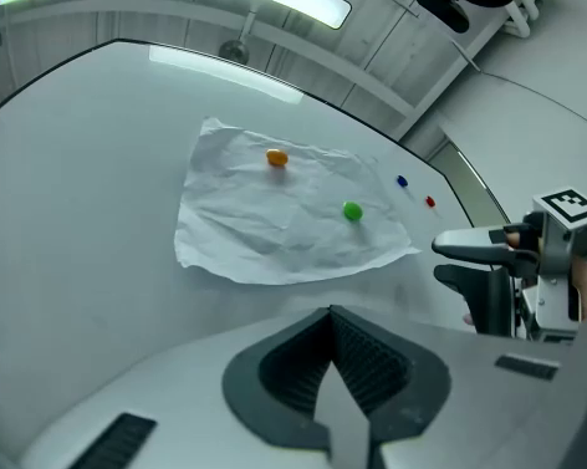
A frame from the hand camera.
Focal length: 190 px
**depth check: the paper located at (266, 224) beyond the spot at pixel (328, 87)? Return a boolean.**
false

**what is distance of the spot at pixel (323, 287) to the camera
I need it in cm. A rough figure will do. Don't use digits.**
eighteen centimetres

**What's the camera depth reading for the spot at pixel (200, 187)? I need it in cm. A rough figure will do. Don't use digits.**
eighteen centimetres

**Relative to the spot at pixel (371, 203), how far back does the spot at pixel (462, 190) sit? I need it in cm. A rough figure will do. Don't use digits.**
eighty-four centimetres

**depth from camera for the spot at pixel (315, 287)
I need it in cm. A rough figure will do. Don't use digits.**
seventeen centimetres

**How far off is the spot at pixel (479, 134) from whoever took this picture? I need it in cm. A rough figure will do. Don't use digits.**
eighty-two centimetres

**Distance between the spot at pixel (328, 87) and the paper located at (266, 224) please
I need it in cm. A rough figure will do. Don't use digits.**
one hundred sixty-nine centimetres

